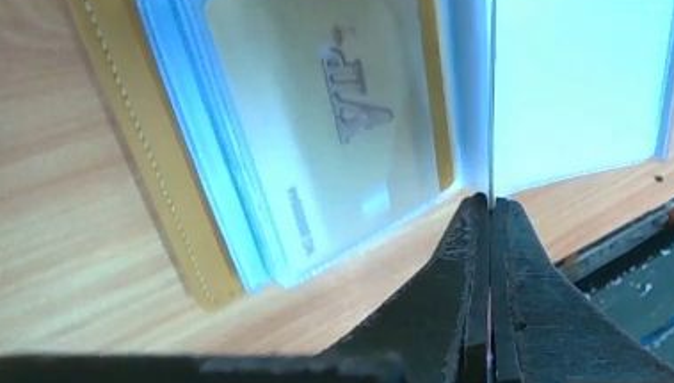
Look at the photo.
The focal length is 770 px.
closer one (point <56, 68>, point <548, 116>):
Point <56, 68>.
depth at point <104, 214>:
19.5 centimeters.
point <288, 293> depth value:
23.9 centimeters.
est. distance point <56, 68> to point <191, 232>:
5.2 centimeters.
estimated depth of point <191, 232>:
20.2 centimeters.
point <651, 45> observed depth:
19.0 centimeters.
point <104, 214> → point <651, 45> length:
14.2 centimeters.
sensor-to-point <192, 273> distance:
20.5 centimeters.
